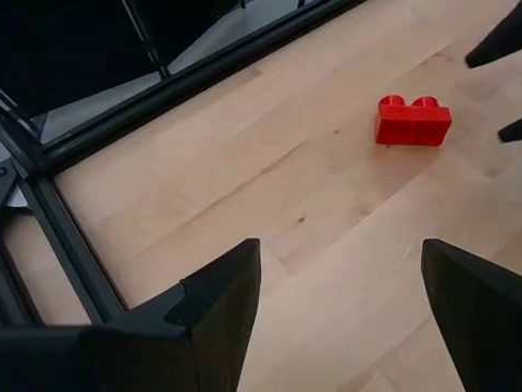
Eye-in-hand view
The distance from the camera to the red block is 31 cm.
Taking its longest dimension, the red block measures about 7 cm.
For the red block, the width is 4 cm.
